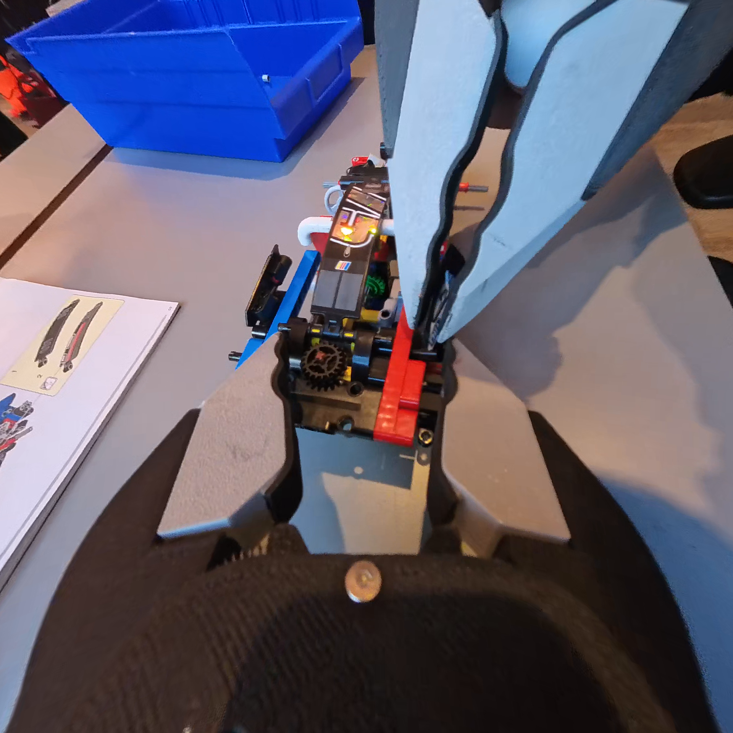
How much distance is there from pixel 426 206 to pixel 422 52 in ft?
0.13

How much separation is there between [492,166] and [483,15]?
0.716 ft

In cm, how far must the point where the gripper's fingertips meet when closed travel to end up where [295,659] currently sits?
12.4

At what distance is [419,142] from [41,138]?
638 millimetres

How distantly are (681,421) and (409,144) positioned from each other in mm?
183

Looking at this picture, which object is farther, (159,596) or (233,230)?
(233,230)

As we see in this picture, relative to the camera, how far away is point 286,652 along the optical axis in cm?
4.3

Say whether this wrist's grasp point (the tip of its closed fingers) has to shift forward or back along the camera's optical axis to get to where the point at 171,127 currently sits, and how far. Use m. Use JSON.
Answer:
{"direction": "forward", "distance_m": 0.177}

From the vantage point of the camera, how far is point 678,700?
42 millimetres

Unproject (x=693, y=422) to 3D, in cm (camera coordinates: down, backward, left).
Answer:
(2.8, -15.3, -16.2)

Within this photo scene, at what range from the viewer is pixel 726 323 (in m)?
0.17

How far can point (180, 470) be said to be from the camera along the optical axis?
0.07 metres

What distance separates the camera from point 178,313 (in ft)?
0.78

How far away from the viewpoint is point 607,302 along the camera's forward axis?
191mm

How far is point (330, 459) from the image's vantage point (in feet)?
0.55

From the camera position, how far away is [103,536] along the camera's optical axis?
0.195ft

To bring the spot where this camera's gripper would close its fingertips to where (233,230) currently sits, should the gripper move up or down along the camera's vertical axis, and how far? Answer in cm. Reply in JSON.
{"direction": "up", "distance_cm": 10.8}

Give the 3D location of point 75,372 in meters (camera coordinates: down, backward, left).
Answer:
(0.005, -0.220, 0.208)

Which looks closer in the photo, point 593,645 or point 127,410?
point 593,645

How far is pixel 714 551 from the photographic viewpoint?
5.04 inches

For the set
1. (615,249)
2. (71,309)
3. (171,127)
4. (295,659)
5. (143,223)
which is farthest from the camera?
(171,127)

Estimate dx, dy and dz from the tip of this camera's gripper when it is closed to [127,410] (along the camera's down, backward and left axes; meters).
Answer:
(0.044, -0.049, 0.156)

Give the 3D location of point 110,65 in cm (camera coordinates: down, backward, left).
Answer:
(-28.1, -28.7, 23.9)

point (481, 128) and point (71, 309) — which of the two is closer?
point (481, 128)

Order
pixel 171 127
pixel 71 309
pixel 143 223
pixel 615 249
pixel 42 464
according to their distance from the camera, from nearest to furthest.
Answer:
pixel 42 464 → pixel 615 249 → pixel 71 309 → pixel 143 223 → pixel 171 127

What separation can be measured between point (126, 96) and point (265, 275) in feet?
1.10

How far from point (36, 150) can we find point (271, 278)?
1.766ft
